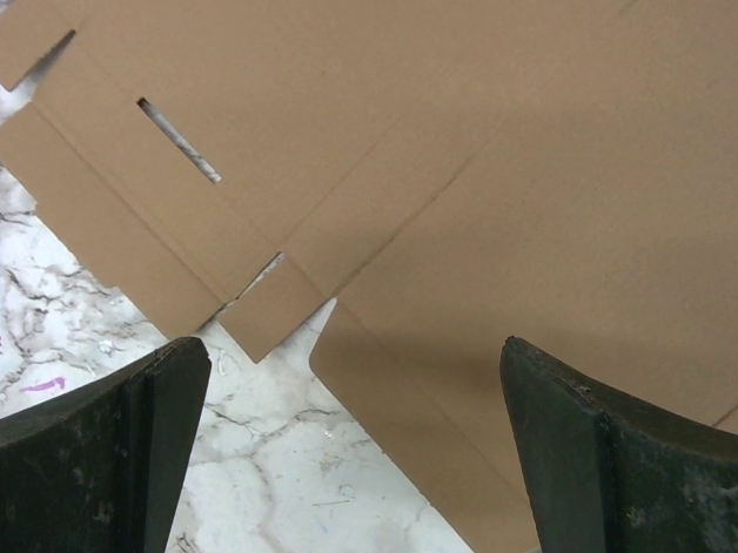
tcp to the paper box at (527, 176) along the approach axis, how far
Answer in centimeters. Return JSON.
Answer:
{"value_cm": 7.7}
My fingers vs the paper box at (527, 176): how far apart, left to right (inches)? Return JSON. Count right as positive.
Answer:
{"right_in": 2.6}
